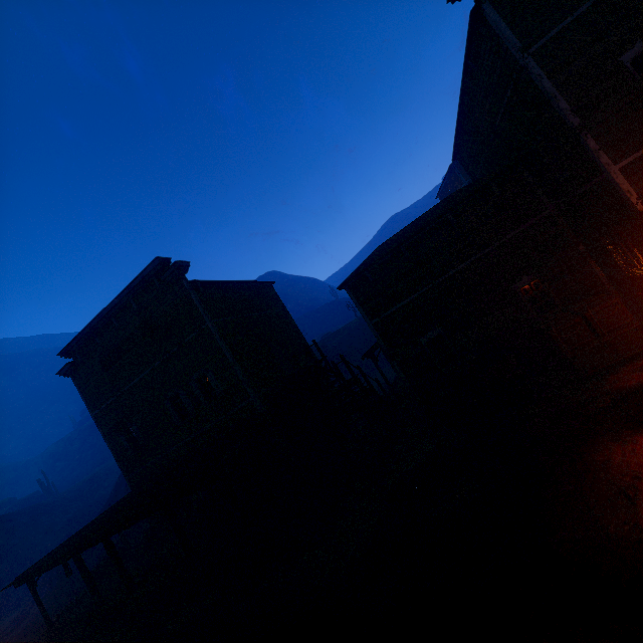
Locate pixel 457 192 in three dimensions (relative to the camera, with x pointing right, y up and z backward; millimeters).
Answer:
(5822, 5521, -13750)

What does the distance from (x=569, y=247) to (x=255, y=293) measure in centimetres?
1537

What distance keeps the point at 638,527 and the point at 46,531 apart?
5641 centimetres

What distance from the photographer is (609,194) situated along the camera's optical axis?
9.23 metres

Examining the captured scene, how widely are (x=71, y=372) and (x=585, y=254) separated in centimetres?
2494

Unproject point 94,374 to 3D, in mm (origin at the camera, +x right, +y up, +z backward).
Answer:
(-12453, -2899, -17672)

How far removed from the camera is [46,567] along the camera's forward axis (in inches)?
556

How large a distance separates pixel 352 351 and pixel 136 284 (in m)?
28.3

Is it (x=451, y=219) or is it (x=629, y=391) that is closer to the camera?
(x=629, y=391)

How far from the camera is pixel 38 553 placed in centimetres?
3656

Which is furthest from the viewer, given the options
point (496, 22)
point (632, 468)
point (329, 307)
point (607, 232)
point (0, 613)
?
point (329, 307)

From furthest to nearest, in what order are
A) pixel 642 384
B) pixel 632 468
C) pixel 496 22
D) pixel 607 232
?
pixel 607 232, pixel 496 22, pixel 642 384, pixel 632 468

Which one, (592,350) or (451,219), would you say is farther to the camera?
(451,219)

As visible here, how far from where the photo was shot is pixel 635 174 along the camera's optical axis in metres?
8.51

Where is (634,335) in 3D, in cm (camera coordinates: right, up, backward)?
(926, -40, -952)

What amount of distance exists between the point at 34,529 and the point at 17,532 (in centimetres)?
156

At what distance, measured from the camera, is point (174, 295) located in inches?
601

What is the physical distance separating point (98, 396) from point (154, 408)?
3.96 meters

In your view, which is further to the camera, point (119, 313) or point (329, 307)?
point (329, 307)

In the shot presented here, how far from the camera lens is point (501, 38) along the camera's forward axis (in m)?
9.32

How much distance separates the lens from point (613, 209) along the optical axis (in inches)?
374

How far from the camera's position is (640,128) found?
27.5 feet

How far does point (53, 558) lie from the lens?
1397 centimetres
